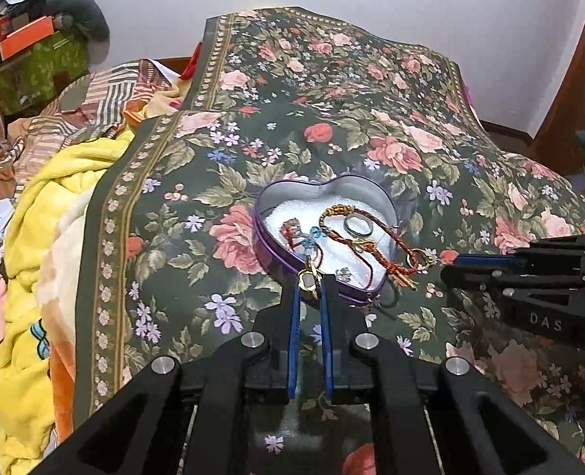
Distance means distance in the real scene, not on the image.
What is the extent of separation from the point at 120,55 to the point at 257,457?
1.78 m

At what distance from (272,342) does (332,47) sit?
74.9cm

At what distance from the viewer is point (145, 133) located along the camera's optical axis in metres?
0.29

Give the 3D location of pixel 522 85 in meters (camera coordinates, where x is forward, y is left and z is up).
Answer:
(1.368, -1.621, 1.045)

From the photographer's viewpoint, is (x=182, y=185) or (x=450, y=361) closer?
(x=450, y=361)

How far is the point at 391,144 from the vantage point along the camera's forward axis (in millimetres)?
272

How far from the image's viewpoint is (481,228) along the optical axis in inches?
9.66

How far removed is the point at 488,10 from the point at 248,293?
1919 mm

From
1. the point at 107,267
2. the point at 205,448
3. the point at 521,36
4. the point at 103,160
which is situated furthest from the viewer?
the point at 521,36

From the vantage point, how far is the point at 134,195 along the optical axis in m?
0.22

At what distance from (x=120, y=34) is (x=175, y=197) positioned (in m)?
1.58

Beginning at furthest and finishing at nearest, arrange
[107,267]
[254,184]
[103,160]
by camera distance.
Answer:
1. [103,160]
2. [254,184]
3. [107,267]

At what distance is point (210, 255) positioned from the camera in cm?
19.4

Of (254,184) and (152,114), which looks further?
(152,114)

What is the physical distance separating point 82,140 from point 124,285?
0.58 meters

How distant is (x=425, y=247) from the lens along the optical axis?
229mm

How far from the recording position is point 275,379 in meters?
0.07

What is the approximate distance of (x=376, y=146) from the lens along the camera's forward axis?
26.5cm

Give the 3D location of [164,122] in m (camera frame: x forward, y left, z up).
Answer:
(0.307, 0.156, 0.135)

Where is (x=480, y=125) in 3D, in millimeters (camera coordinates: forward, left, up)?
(652, -527, 307)

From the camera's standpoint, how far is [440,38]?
119.8 cm

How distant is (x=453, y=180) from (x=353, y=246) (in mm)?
148

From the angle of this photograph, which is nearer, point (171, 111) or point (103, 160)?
point (103, 160)
